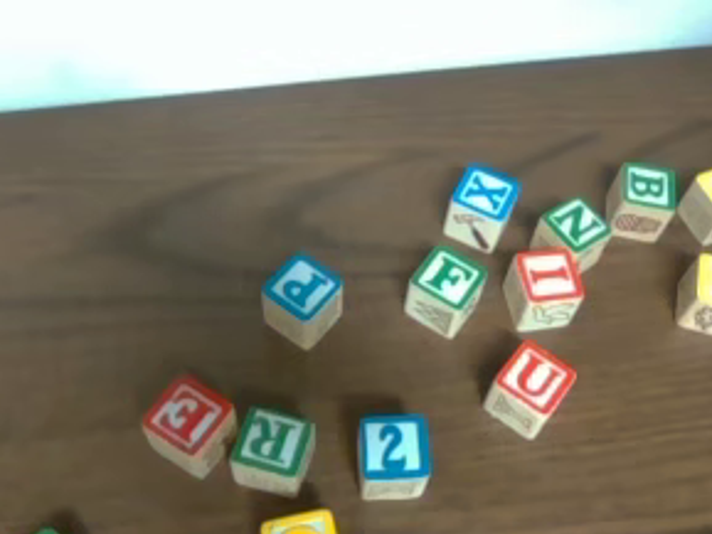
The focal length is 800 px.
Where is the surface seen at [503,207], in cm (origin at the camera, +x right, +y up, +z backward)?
(7.9, 3.1, -42.3)

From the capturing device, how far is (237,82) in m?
0.503

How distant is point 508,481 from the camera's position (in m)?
0.373

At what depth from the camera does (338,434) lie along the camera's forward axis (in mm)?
383

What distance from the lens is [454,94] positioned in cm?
51.0

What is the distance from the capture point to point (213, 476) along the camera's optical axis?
0.369 metres

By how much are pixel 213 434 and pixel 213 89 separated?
23.7cm

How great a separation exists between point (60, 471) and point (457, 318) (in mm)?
201

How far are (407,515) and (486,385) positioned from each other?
3.13 inches

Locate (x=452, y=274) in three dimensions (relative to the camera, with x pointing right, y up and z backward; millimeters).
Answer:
(49, -4, -400)

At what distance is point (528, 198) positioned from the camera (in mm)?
467

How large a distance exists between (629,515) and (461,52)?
0.301m

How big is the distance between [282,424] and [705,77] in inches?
14.81

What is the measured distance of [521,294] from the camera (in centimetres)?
40.2

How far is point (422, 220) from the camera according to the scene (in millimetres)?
456

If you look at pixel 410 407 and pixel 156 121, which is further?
pixel 156 121

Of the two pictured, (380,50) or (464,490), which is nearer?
(464,490)

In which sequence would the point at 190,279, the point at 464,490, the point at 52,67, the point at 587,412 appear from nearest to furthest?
the point at 464,490
the point at 587,412
the point at 190,279
the point at 52,67

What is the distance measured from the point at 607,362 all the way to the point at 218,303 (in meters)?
0.205

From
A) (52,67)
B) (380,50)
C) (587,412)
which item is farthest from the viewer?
(380,50)

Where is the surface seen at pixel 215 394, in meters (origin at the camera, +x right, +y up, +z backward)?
(-0.062, -0.058, -0.358)

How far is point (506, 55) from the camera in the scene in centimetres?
52.4

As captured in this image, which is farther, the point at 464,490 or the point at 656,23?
the point at 656,23
